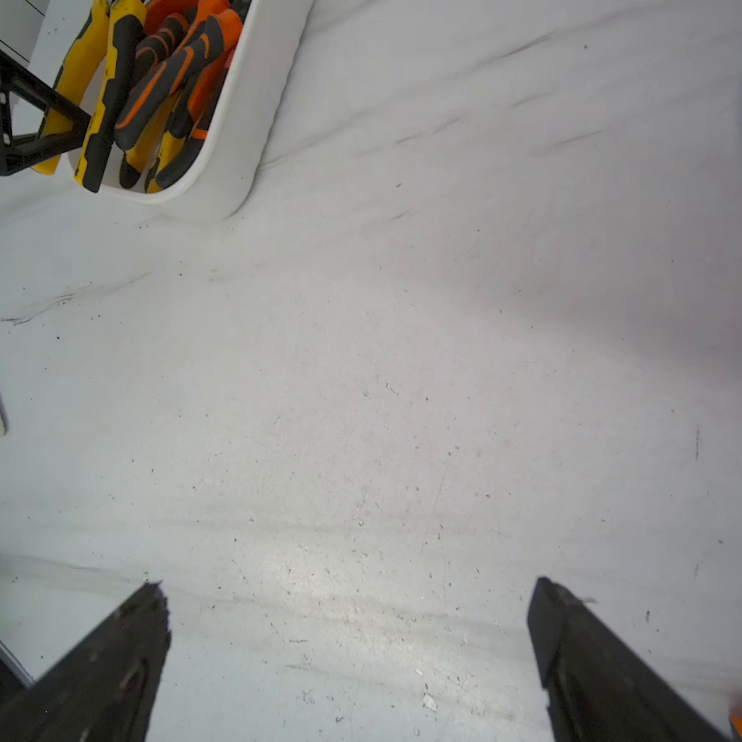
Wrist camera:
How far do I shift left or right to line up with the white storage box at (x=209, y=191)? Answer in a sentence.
That's 4.2 inches left.
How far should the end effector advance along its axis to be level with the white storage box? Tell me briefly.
Around 10.3 inches forward.
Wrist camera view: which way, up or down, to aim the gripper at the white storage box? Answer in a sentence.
Shift up.
